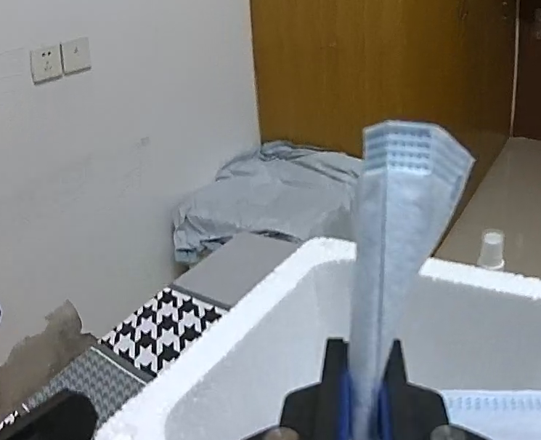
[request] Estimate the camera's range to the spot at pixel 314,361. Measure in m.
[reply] 0.239m
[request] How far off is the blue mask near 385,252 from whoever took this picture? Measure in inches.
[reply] 3.9in
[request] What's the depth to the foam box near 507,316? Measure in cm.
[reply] 19.3cm
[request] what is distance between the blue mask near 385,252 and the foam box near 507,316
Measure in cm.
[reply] 13.4cm
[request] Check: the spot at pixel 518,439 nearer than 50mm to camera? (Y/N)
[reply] N
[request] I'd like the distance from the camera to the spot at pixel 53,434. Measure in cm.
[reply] 10.7cm
